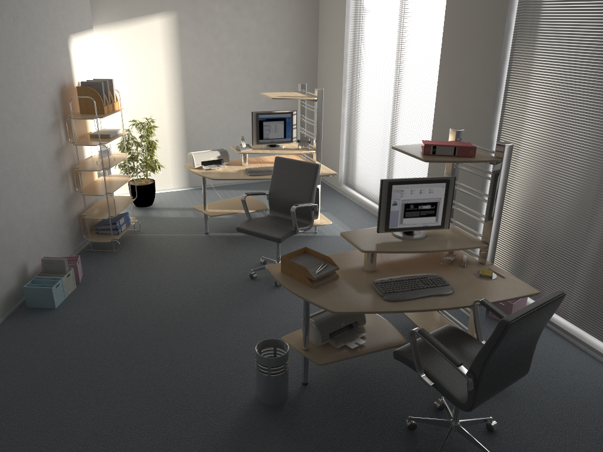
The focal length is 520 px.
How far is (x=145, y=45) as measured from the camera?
6.53 m

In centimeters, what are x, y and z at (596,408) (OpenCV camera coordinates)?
(187, 116, 332)

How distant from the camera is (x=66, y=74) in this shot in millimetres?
5027

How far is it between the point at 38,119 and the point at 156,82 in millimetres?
2371

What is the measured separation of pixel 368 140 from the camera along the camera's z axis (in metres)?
6.58

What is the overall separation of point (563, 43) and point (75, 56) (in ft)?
14.4

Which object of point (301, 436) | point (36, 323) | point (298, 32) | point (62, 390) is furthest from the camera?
point (298, 32)

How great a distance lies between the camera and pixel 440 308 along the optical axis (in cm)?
301

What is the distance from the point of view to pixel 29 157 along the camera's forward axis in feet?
14.7

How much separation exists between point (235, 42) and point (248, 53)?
0.23 metres

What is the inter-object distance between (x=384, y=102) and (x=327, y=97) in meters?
1.42

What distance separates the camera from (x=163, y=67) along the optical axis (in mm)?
6707

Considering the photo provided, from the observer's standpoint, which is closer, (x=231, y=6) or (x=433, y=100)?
(x=433, y=100)

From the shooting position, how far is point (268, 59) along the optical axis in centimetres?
720

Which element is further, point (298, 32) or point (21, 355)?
point (298, 32)

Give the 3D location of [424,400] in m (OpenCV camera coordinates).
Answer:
(0.79, 1.12, 3.36)

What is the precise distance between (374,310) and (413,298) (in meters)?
0.28

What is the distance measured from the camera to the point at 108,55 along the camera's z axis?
252 inches

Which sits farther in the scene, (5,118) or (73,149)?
(73,149)

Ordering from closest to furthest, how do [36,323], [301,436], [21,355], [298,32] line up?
[301,436] → [21,355] → [36,323] → [298,32]

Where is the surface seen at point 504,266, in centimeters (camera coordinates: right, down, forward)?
(182, 36, 467)

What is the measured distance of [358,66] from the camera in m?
6.57

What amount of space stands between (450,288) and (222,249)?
2871mm
